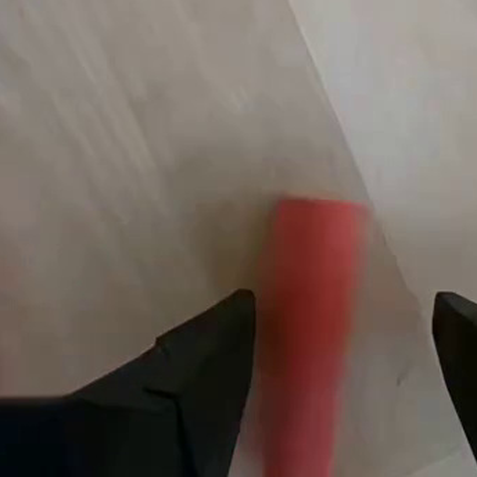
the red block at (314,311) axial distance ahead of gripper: 0.5cm
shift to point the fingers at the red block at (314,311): Left: 0.9cm / down: 0.5cm
